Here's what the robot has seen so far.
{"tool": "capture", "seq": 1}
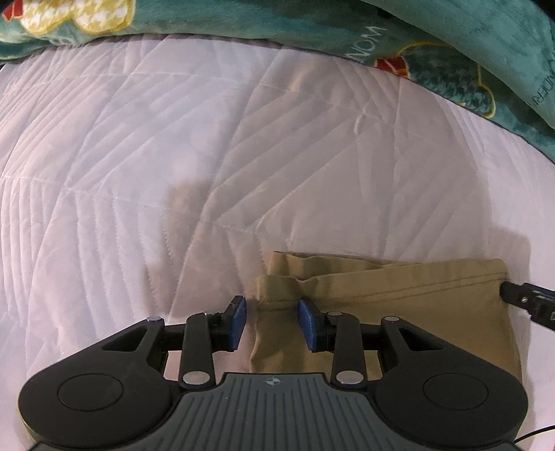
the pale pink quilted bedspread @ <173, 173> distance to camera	17.5 centimetres
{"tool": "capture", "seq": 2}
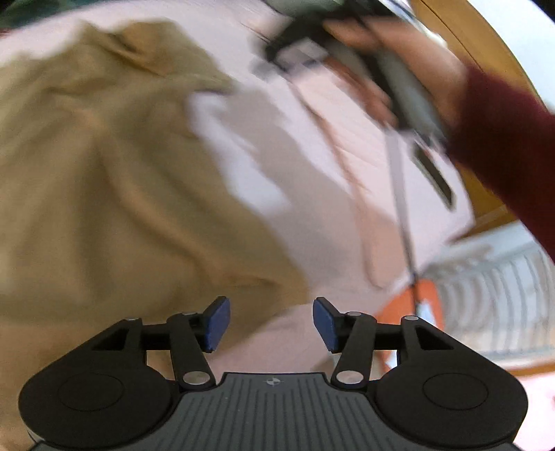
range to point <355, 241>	42.8 centimetres
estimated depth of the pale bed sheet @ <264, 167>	37.6 centimetres
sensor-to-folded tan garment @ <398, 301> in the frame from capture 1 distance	16.0 centimetres
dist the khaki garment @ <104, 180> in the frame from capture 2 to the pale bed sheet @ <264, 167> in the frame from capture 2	22.3 centimetres
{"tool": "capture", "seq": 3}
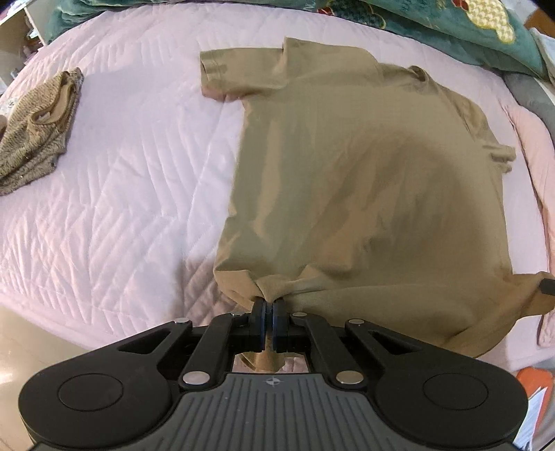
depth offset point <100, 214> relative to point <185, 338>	20.5 centimetres
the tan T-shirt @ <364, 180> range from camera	33.1 centimetres
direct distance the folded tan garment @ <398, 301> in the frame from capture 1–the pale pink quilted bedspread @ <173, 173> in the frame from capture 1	18.1 centimetres
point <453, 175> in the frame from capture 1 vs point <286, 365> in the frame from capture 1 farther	point <453, 175> in the frame from capture 1
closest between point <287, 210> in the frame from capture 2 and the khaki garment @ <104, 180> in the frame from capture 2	the khaki garment @ <104, 180> in the frame from capture 2
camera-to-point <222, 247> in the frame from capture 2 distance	31.1 centimetres
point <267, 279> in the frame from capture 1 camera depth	15.1 centimetres
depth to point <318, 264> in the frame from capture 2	37.7 centimetres
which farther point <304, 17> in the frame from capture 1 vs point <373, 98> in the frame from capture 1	point <373, 98> in the frame from capture 1
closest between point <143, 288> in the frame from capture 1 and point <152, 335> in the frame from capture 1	point <152, 335> in the frame from capture 1
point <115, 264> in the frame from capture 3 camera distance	27.6 centimetres
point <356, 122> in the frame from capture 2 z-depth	46.8 centimetres
